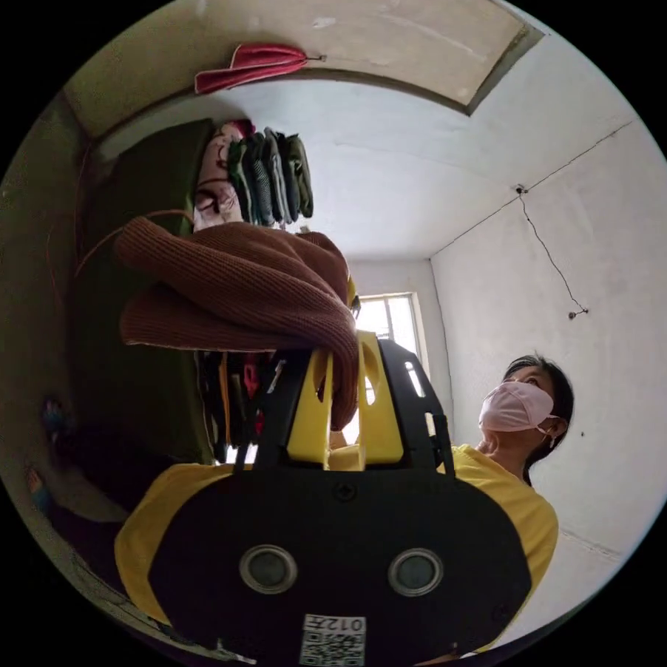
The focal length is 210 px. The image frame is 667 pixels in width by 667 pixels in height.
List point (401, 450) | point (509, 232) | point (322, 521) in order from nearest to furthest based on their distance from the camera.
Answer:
1. point (322, 521)
2. point (401, 450)
3. point (509, 232)

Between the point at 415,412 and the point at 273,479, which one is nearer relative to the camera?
the point at 273,479

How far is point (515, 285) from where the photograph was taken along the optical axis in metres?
1.465

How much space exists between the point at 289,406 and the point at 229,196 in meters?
0.679

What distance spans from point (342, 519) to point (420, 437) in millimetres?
39

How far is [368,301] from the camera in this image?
282.5 centimetres

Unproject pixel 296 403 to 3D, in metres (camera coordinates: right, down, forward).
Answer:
(-0.015, 0.027, 0.079)

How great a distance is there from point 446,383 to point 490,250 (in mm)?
1936

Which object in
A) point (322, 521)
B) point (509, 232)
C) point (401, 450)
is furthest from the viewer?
point (509, 232)

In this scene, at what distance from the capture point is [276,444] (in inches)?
2.51

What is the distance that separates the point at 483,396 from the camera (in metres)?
2.051

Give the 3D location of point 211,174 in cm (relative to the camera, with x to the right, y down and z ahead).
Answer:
(-36.2, -46.7, 45.0)

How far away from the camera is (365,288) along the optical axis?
2.614m

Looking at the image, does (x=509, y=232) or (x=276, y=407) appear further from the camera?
(x=509, y=232)

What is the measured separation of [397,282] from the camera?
2.636 meters

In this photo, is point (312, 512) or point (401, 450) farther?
point (401, 450)

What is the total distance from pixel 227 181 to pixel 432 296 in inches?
109.17

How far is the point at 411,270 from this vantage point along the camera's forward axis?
2.634m

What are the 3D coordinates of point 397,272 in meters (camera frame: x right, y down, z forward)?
(0.843, -0.807, 2.620)

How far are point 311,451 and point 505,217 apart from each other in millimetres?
2275

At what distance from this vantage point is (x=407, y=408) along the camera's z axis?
0.075 metres

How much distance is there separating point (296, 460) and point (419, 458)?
41mm

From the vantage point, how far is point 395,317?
9.466ft
